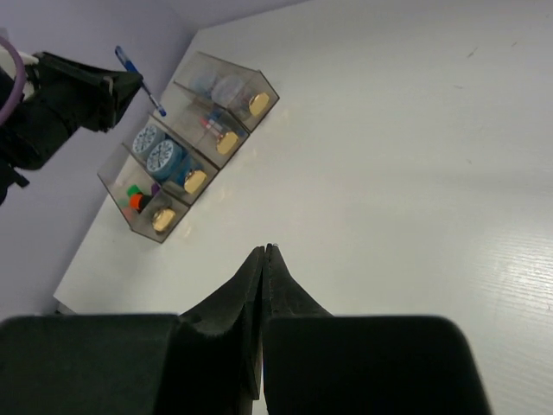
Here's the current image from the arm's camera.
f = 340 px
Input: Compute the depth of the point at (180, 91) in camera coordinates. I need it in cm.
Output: About 67.7 cm
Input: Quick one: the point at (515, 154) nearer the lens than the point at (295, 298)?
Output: Nope
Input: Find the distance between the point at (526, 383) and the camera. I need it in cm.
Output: About 26.6 cm
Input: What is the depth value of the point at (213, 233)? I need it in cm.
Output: About 51.4 cm
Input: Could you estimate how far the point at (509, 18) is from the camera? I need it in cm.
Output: About 41.9 cm
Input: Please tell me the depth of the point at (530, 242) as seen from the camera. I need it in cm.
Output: About 30.5 cm
